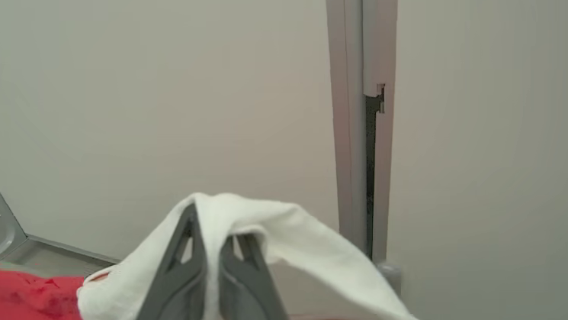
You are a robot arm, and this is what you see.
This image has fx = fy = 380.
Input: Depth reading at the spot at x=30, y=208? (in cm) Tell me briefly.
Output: Around 90.3 centimeters.
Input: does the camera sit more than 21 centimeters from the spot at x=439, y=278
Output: Yep
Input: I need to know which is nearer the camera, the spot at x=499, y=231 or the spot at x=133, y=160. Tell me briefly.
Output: Should be the spot at x=499, y=231.
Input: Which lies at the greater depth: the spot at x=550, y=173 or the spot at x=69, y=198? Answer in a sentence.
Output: That would be the spot at x=69, y=198.
